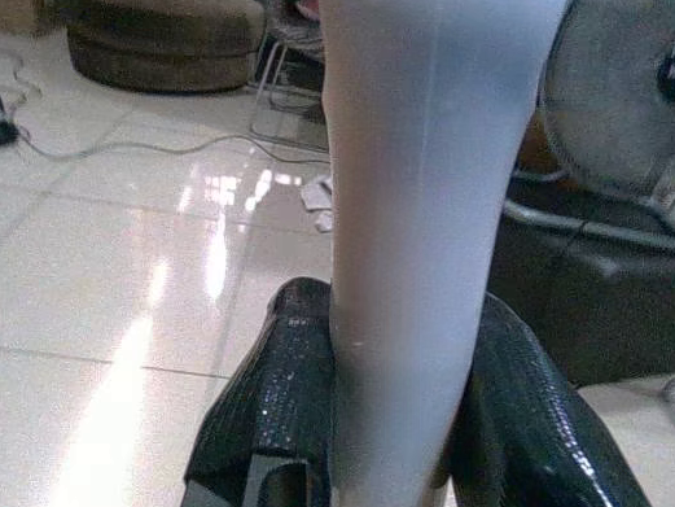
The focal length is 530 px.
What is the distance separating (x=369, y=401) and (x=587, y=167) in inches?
38.26

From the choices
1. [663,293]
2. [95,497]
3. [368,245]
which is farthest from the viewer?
[663,293]

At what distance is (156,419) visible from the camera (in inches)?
33.54

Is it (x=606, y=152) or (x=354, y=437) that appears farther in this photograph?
(x=606, y=152)

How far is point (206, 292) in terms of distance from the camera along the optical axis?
1.108 meters

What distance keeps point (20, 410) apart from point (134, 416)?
173mm

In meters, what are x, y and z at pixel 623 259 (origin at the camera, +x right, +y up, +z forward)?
(0.501, -0.012, 0.909)

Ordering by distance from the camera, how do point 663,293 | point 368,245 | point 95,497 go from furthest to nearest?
1. point 663,293
2. point 95,497
3. point 368,245

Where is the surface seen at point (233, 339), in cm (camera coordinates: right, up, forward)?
(-19.9, -16.6, 101.4)

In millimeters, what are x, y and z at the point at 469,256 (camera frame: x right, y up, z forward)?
(16, 0, 63)

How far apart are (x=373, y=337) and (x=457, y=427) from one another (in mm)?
22

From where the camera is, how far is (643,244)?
3.123 ft

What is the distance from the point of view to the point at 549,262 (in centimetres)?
94.2

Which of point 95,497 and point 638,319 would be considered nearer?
point 95,497

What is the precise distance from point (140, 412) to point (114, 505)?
0.153m

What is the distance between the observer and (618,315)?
3.078 feet

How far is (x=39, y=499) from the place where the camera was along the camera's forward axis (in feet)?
2.378

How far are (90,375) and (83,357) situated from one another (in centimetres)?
4.4

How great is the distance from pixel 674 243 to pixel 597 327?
0.218 m

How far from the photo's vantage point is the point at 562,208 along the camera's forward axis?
39.36 inches

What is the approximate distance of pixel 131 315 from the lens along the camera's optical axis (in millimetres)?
1019

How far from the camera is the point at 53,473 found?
757 mm
